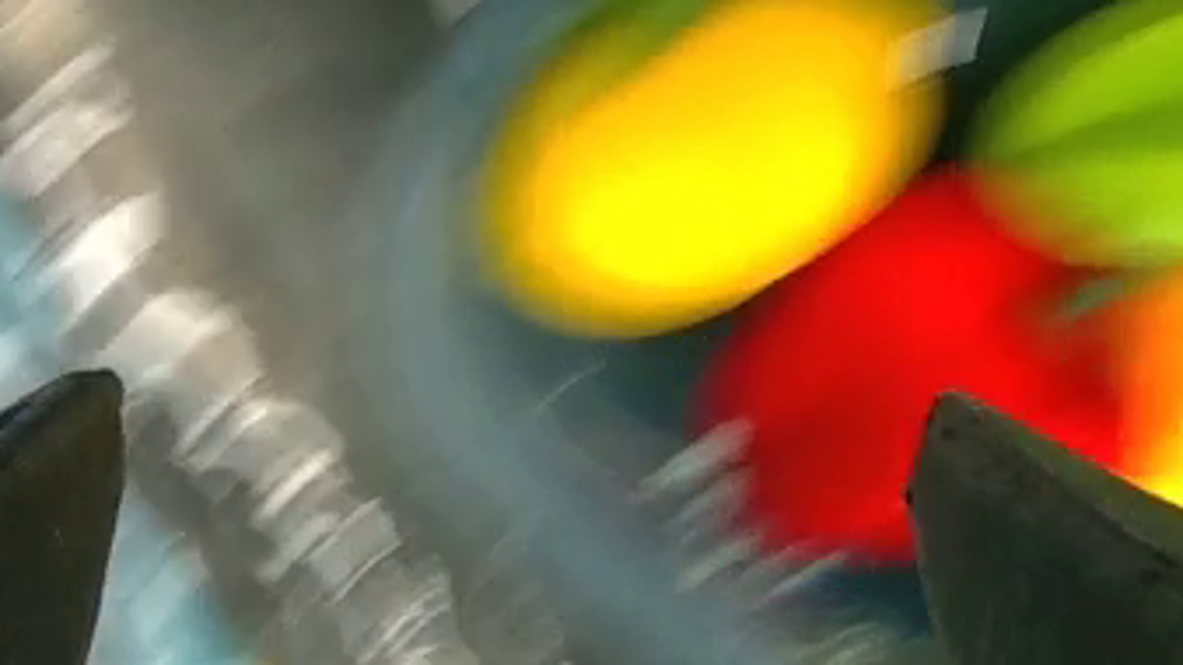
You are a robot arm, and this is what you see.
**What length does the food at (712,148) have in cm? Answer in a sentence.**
The longest side of the food at (712,148) is approximately 9.8 centimetres.

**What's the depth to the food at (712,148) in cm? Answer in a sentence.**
The distance from the camera to the food at (712,148) comes out to 26.7 centimetres.

